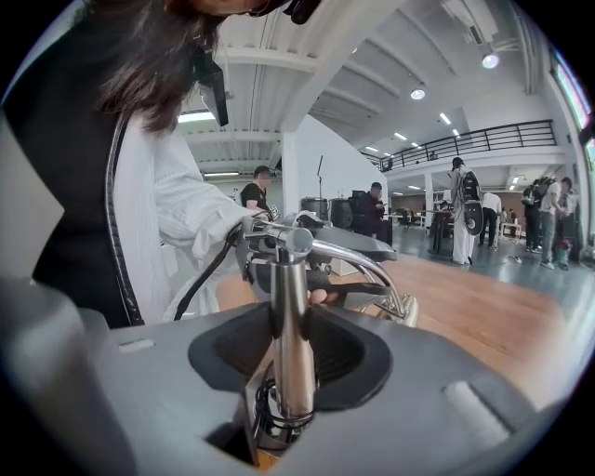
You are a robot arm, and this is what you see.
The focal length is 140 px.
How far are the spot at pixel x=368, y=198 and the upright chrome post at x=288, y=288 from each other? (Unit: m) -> ~2.74 metres.
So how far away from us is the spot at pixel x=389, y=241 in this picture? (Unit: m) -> ~2.15 metres.
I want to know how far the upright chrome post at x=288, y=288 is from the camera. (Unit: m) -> ~0.09 metres.
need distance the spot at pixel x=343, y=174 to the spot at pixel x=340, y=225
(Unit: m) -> ~1.46 metres.
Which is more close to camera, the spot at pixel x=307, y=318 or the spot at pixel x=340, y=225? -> The spot at pixel x=307, y=318.
